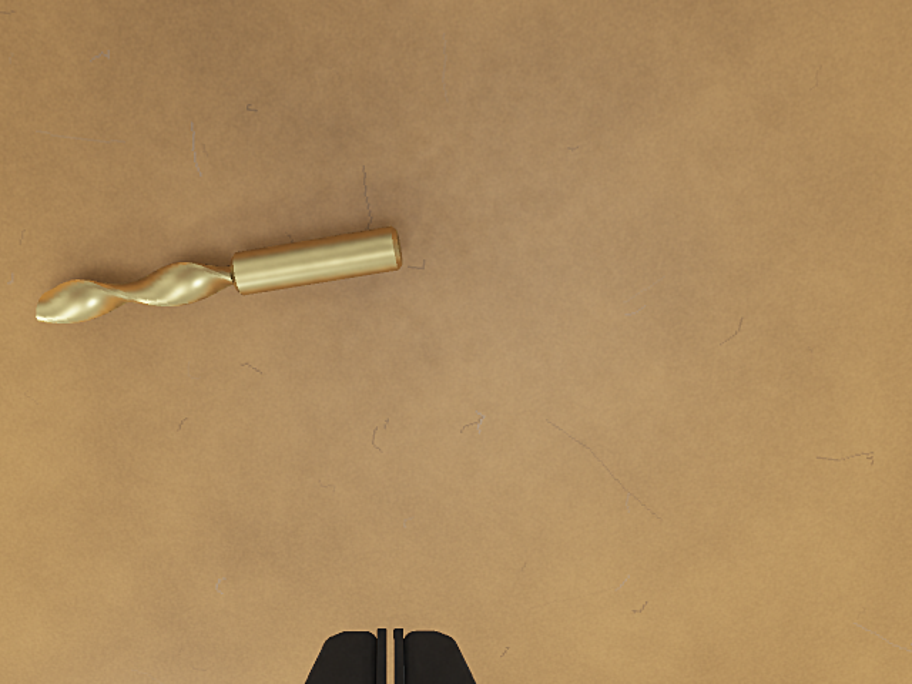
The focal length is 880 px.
sideways move needed to align with the drill bit? -> Taken left-right from the claw, the drill bit is located 1.1 inches to the left.
Compute the up-down displacement of the drill bit from the gripper's pointing axis in the gripper's frame. -> The vertical component of the drill bit's offset from the gripper axis, in the wrist image, is 1.2 inches up.
how far ahead along the gripper direction is the drill bit -> The approach depth from the fingertips to the drill bit is about 2.8 inches.
Say the move that gets the fingers lined up with point <309, 261>. -> The gripper is lined up with point <309, 261> once it moves 0.6 inches to the left and 1.2 inches up.
What's the remaining forward stroke to point <639, 523>? -> Along the gripper's pointing direction, point <639, 523> lies ahead of the fingertips by 2.9 inches.
Tell me the sideways offset of point <639, 523> relative to the end effector. -> In the left-right direction, point <639, 523> is displaced from the claw by 2.1 inches to the right.
what's the forward distance to point <309, 261> from the fingertips along the approach axis -> Ignoring sideways offset, point <309, 261> is ahead of the fingertips along the gripper's axis by 2.8 inches.
